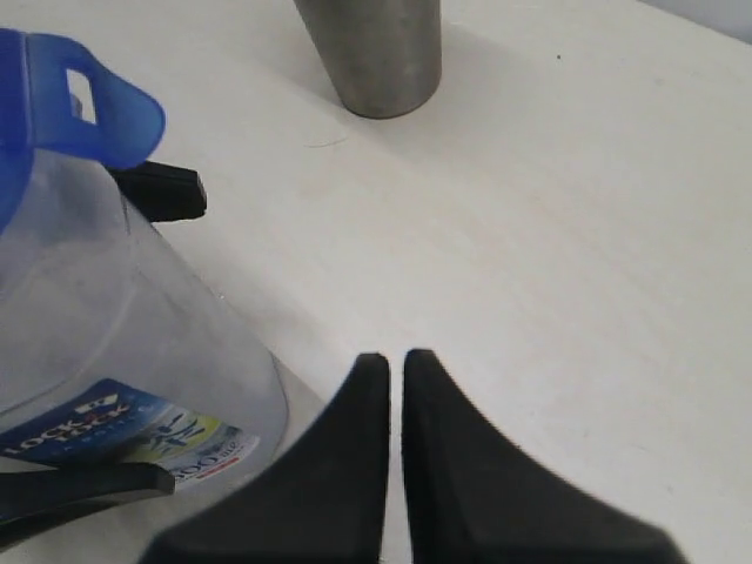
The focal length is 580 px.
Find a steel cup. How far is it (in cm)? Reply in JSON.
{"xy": [374, 53], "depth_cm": 27.1}
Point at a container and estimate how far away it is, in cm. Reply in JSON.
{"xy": [119, 354], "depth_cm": 13.7}
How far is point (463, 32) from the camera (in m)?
0.337
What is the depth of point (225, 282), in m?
0.281
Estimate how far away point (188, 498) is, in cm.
23.5
